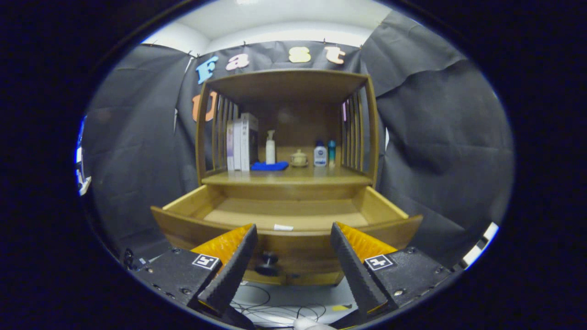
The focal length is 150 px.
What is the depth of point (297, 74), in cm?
37.7
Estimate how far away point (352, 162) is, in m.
0.579
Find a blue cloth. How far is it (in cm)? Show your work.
Location: (259, 166)
Edges: (251, 167), (288, 165)
Apparent size = √((288 − 251)² + (167 − 165)²) = 37 px
True size ≈ 15.3 cm
Distance from the camera = focal length × true size / apparent size = 150 × 15.3 / 37 = 62.0 cm
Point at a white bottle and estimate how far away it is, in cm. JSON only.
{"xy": [269, 147], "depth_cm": 67.3}
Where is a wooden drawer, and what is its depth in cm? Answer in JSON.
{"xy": [221, 206], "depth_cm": 44.8}
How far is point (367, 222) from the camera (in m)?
0.345
